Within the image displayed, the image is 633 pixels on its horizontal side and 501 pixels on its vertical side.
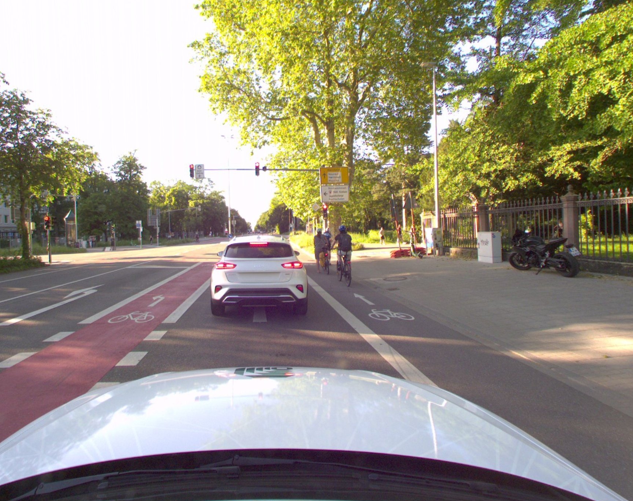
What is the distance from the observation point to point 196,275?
12773 millimetres

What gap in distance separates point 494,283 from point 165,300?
25.7 ft

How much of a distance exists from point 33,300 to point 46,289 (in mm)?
2048

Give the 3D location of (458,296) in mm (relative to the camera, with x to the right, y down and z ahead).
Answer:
(2964, 963, 8397)

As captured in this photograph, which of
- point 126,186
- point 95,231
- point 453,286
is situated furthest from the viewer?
point 126,186

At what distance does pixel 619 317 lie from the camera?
6.28 m

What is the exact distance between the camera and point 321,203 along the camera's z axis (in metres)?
24.7

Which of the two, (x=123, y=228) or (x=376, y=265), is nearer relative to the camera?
(x=376, y=265)

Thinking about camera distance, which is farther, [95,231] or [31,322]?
[95,231]

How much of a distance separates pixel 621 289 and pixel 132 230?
62.8 meters

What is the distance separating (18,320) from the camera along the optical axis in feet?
19.2

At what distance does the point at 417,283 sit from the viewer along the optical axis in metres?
10.4

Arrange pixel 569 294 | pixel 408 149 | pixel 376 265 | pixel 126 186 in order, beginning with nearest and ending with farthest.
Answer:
pixel 569 294 < pixel 376 265 < pixel 408 149 < pixel 126 186

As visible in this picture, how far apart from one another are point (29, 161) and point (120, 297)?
14.8m

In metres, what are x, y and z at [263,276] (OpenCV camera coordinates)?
(-0.95, 0.44, 6.17)

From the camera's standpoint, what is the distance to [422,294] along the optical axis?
8.96m

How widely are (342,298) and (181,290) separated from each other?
13.9 feet

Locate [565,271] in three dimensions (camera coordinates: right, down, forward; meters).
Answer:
(5.91, 0.47, 9.88)

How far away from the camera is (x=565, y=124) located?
11.8m

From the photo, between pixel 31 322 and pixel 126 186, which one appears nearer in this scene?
pixel 31 322

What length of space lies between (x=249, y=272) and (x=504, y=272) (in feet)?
25.8

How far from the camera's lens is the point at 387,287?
406 inches

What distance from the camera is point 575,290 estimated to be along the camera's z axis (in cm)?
818
